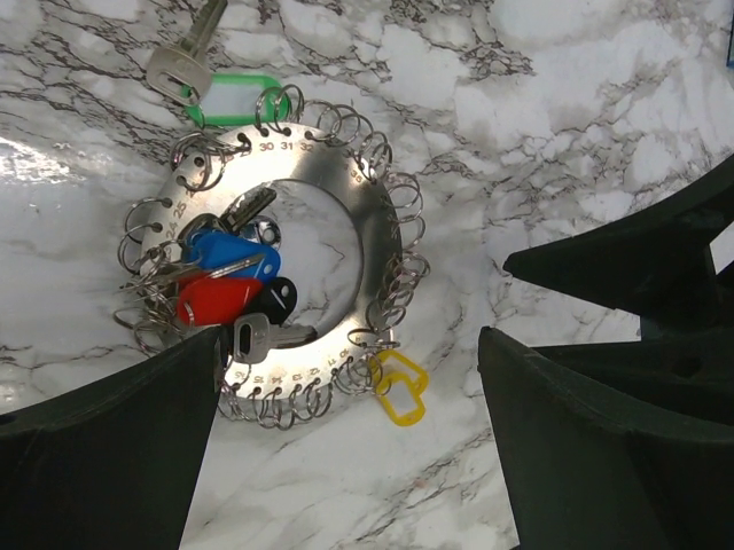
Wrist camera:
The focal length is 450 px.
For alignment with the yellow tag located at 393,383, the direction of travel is right.
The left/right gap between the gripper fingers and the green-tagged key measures 6.0 centimeters left.
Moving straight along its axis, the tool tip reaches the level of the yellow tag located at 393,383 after 4.9 centimeters.
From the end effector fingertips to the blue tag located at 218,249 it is 8.5 centimeters.
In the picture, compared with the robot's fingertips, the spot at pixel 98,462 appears lower.
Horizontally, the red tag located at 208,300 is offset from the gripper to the left.
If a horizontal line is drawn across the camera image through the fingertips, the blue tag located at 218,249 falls above it.
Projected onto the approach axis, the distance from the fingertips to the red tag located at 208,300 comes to 3.7 centimeters.
